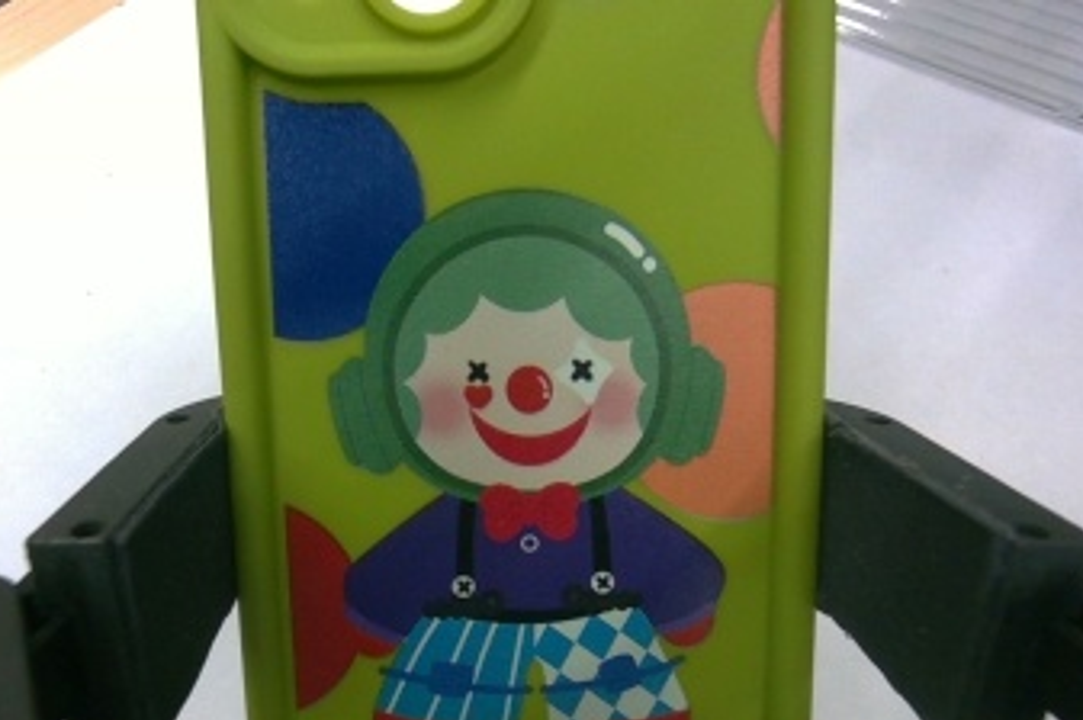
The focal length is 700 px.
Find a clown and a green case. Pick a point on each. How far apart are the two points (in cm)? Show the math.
Clown: at (531, 380), depth: about 7.9 cm
Green case: at (519, 175), depth: about 7.6 cm
Offset in the image plane: about 2.2 cm
Depth offset = 7.9 - 7.6 = 0.3 cm
Straight-line distance = sqrt(offset in the image plane^2 + depth offset^2) = sqrt(2.2^2 + 0.3^2) = 2.2 cm
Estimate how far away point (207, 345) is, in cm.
22.5
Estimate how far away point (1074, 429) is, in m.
0.187
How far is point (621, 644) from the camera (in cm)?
8.3
